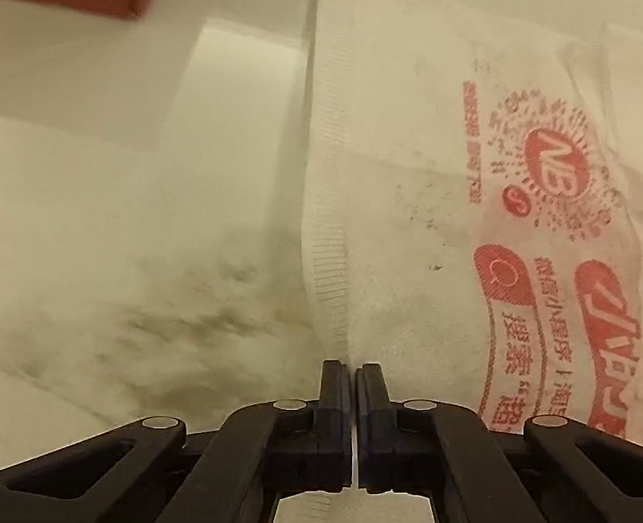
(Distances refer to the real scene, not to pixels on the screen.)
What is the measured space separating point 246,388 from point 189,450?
9.2 centimetres

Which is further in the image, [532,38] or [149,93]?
[532,38]

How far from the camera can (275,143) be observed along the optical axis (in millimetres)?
212

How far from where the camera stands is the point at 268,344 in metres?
0.19

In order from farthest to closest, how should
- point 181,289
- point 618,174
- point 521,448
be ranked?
1. point 618,174
2. point 181,289
3. point 521,448

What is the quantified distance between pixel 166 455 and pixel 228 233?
4.59 inches

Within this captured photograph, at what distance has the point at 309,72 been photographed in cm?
22.6

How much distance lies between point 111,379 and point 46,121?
0.10 metres

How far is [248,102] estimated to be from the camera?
21.5 centimetres

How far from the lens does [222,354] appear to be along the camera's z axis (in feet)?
0.60

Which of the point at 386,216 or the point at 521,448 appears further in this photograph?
the point at 386,216

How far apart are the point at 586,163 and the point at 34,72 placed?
23.5 centimetres

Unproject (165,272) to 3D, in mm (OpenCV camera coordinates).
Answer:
(-50, 4, 187)

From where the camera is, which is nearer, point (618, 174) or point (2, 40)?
point (2, 40)

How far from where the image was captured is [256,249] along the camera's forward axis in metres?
0.20

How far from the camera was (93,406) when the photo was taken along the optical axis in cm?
17.0

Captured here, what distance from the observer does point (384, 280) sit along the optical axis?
0.659ft

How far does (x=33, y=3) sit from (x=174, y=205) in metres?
0.11

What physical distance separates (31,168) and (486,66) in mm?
194

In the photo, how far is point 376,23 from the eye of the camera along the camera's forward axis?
0.804 feet

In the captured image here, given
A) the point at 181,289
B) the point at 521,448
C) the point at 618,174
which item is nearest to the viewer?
the point at 521,448

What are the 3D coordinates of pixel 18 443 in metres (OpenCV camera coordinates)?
(-0.093, 0.056, 0.160)

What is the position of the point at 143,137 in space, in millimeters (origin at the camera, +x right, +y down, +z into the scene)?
(-63, -43, 201)
